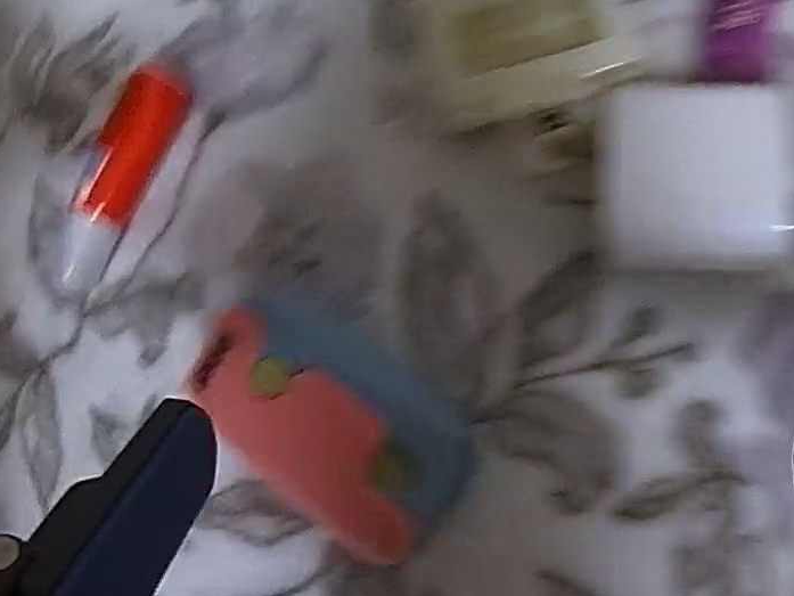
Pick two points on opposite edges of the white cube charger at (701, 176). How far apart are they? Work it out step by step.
Physical size ≈ 4.3 cm
Edges: (701, 83), (701, 271)
Size in pixels = 271 - 83 = 188 px
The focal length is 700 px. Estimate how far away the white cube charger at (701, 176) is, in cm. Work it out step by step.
Depth = focal length × physical size / size in pixels = 700 × 4.3 / 188 = 16.0 cm
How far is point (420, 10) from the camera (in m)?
0.177
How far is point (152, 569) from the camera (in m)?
0.078
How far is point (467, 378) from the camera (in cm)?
16.7
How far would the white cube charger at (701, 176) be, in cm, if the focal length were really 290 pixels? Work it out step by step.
Depth = focal length × physical size / size in pixels = 290 × 4.3 / 188 = 6.6 cm
